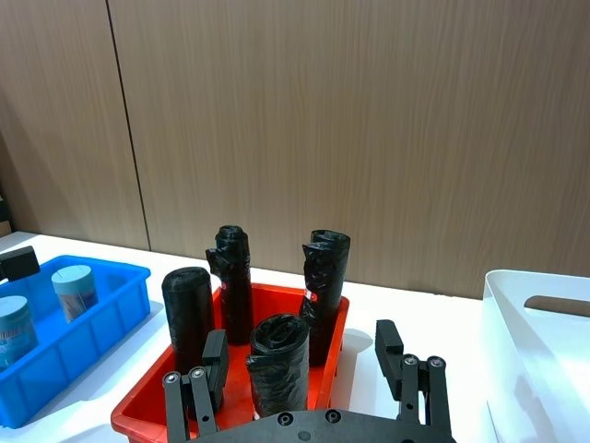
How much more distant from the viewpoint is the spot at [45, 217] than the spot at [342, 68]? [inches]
11.7 in.

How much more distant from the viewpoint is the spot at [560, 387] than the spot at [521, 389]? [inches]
5.0 in.

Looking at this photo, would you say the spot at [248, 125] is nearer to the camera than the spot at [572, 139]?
No.

